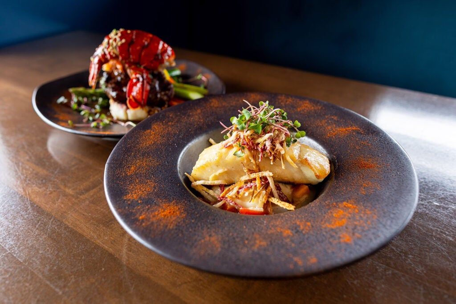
Depth ordering question: the surface at (x=13, y=175) in front of the diced tomato at pixel (x=250, y=211) relative to the camera?
A. No
B. Yes
=> A. No
Find the depth of the red lobster shell at pixel (x=133, y=60).
A. 63.2 cm
B. 116.2 cm
=> A. 63.2 cm
Which lies at the greater depth: the surface at (x=442, y=156) or the white fish fillet at pixel (x=234, y=166)?
A. the surface at (x=442, y=156)
B. the white fish fillet at pixel (x=234, y=166)
=> A. the surface at (x=442, y=156)
Tell me how far into the scene the green vegetable garnish at pixel (x=262, y=131) sits, measured from the camera.
A. 22.1 cm
B. 44.4 cm
C. 11.0 cm
=> B. 44.4 cm
Is the surface at (x=440, y=131) out past 100 cm from the camera?
A. No
B. Yes
=> A. No
What's the range from the camera to the surface at (x=32, y=224)?
A. 70.3 cm
B. 114.5 cm
C. 186.6 cm
D. 43.1 cm
=> D. 43.1 cm
